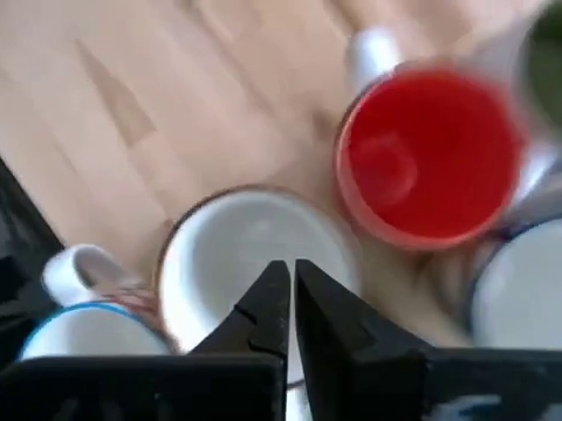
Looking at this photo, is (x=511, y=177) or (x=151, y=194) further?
(x=151, y=194)

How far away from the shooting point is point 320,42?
0.324m

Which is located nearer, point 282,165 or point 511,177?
point 511,177

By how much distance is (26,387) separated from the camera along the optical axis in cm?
3.4

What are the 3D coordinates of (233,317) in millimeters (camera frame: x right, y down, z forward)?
(-9, 20, 70)

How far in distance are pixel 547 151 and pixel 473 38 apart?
6.95 inches

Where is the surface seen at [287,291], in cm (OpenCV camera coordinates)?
(0.1, 1.8, 8.4)

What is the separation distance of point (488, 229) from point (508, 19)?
0.757 ft

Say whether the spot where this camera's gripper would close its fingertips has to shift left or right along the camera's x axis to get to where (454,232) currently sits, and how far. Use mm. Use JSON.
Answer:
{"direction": "right", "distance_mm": 77}

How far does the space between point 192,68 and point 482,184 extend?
24.9 cm

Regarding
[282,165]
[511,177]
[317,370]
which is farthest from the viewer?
[282,165]

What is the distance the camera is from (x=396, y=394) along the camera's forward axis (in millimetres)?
45

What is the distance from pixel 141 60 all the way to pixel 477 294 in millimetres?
313

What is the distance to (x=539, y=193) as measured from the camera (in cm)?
19.1

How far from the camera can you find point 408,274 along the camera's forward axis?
1.059 ft

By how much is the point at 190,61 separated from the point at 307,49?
0.102m

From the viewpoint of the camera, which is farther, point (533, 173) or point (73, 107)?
point (73, 107)

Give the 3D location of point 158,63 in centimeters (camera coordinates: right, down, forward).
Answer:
(-10.9, -13.0, 32.8)

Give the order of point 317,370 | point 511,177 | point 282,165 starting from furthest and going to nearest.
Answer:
point 282,165 > point 511,177 > point 317,370

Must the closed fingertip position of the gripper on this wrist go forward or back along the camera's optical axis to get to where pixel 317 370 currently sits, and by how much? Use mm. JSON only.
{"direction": "back", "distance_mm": 33}

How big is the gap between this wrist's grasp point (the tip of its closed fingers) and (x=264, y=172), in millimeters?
225

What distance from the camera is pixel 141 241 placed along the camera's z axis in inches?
13.10

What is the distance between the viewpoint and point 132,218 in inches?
13.09

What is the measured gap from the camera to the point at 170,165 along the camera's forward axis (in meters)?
0.330

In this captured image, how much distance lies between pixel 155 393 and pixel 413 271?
1.031ft

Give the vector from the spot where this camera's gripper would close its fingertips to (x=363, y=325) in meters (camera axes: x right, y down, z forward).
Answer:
(0.011, 0.002, -0.041)

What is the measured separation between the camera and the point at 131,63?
1.080 ft
